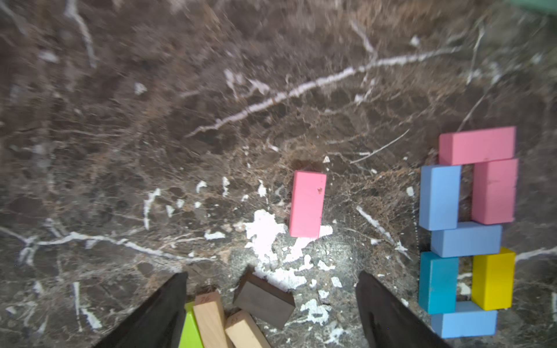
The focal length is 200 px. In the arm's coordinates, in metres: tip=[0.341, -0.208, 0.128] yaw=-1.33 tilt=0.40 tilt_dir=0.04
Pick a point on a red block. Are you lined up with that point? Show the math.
Red block: pixel (494, 185)
Where the gripper would land: (264, 216)
Gap right in the picture ≈ 0.226 m
Gap up in the picture ≈ 0.031 m
Picture right, in the arm's axes = (cos(yaw), sin(yaw)) = (cos(-1.33), sin(-1.33)) = (0.238, -0.971)
Picture up, in the arm's axes = (-sin(yaw), cos(yaw)) = (0.971, 0.238)
Move = gap right × picture right + gap up × picture up = 0.226 × (0.238, -0.971) + 0.031 × (0.971, 0.238) = (0.084, -0.212) m
New position = tip + move = (0.341, -0.208) + (0.084, -0.212) = (0.425, -0.420) m
Distance to move = √(0.084² + (-0.212)²) = 0.228 m
Lined up (within 0.02 m)? 0.228 ≥ 0.02, so no
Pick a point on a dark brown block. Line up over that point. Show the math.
Dark brown block: pixel (269, 303)
Where the gripper would land: (264, 216)
Gap right in the picture ≈ 0.005 m
Gap up in the picture ≈ -0.084 m
Picture right, in the arm's axes = (cos(yaw), sin(yaw)) = (cos(-1.33), sin(-1.33)) = (0.238, -0.971)
Picture up, in the arm's axes = (-sin(yaw), cos(yaw)) = (0.971, 0.238)
Move = gap right × picture right + gap up × picture up = 0.005 × (0.238, -0.971) + (-0.084) × (0.971, 0.238) = (-0.080, -0.025) m
New position = tip + move = (0.341, -0.208) + (-0.080, -0.025) = (0.261, -0.233) m
Distance to move = √((-0.080)² + (-0.025)²) = 0.084 m
Lined up to begin with (within 0.02 m)? 0.084 ≥ 0.02, so no
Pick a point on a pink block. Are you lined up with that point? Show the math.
Pink block: pixel (308, 192)
Where the gripper would land: (264, 216)
Gap right in the picture ≈ 0.042 m
Gap up in the picture ≈ 0.026 m
Picture right, in the arm's axes = (cos(yaw), sin(yaw)) = (cos(-1.33), sin(-1.33)) = (0.238, -0.971)
Picture up, in the arm's axes = (-sin(yaw), cos(yaw)) = (0.971, 0.238)
Move = gap right × picture right + gap up × picture up = 0.042 × (0.238, -0.971) + 0.026 × (0.971, 0.238) = (0.035, -0.035) m
New position = tip + move = (0.341, -0.208) + (0.035, -0.035) = (0.376, -0.243) m
Distance to move = √(0.035² + (-0.035)²) = 0.049 m
Lined up (within 0.02 m)? 0.049 ≥ 0.02, so no
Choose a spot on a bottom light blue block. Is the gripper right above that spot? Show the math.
Bottom light blue block: pixel (470, 322)
Where the gripper would land: (264, 216)
Gap right in the picture ≈ 0.224 m
Gap up in the picture ≈ -0.111 m
Picture right, in the arm's axes = (cos(yaw), sin(yaw)) = (cos(-1.33), sin(-1.33)) = (0.238, -0.971)
Picture up, in the arm's axes = (-sin(yaw), cos(yaw)) = (0.971, 0.238)
Move = gap right × picture right + gap up × picture up = 0.224 × (0.238, -0.971) + (-0.111) × (0.971, 0.238) = (-0.054, -0.244) m
New position = tip + move = (0.341, -0.208) + (-0.054, -0.244) = (0.287, -0.452) m
Distance to move = √((-0.054)² + (-0.244)²) = 0.250 m
Lined up (within 0.02 m)? 0.250 ≥ 0.02, so no
